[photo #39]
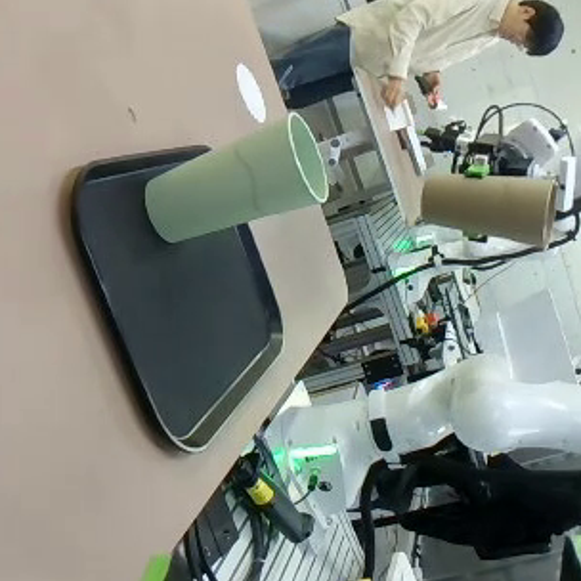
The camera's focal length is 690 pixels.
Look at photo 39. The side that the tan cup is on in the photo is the right.
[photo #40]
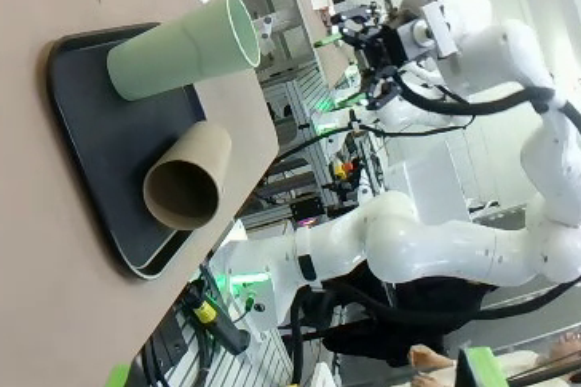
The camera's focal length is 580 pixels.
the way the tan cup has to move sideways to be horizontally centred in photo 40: right.
